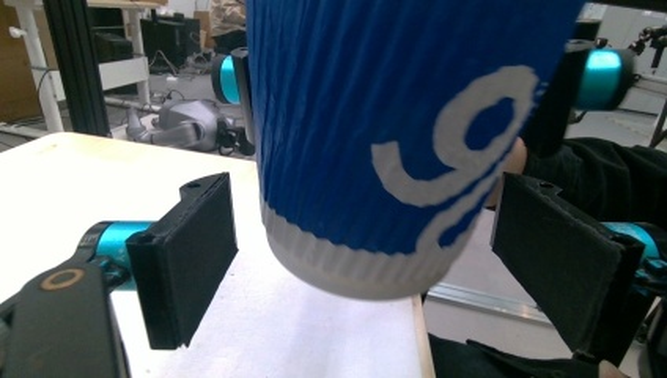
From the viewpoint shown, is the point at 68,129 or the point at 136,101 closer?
the point at 68,129

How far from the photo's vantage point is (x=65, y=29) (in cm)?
102.2

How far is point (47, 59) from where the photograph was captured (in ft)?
5.666

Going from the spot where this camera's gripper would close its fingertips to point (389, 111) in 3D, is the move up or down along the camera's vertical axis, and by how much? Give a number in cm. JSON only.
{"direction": "up", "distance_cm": 1.9}

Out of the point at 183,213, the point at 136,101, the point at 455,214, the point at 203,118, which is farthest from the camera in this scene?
the point at 136,101

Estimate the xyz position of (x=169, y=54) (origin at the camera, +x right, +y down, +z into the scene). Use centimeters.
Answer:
(-171.0, -139.6, 352.2)

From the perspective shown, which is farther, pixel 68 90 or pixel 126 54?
pixel 126 54

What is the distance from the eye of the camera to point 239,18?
9.113 feet

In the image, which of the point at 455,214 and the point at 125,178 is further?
the point at 125,178

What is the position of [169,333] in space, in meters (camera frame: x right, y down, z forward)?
(-0.040, 0.035, 0.083)

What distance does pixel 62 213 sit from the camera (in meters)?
0.363

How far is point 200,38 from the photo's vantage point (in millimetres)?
3644

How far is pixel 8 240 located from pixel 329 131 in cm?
40.6

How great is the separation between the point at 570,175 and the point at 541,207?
0.229 m

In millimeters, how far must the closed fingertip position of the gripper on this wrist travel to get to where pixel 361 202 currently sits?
55

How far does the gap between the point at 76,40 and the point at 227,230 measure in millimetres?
1286

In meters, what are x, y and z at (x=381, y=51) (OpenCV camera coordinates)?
(0.006, -0.018, 0.045)

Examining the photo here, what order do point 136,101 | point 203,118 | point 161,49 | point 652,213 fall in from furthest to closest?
point 161,49, point 136,101, point 203,118, point 652,213

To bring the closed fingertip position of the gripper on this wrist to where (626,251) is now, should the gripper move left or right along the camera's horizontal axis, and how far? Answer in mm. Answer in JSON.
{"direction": "right", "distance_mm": 53}

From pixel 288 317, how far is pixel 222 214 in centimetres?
20.0

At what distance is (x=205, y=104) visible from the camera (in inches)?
78.74

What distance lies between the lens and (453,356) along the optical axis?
392 millimetres

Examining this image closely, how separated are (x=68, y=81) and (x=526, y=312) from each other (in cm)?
177.7

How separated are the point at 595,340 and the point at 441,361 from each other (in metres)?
0.350

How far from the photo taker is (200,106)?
1958mm

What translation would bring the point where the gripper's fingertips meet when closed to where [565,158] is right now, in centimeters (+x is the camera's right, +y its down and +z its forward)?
(18.1, -3.3, 16.6)

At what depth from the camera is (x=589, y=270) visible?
7.9cm
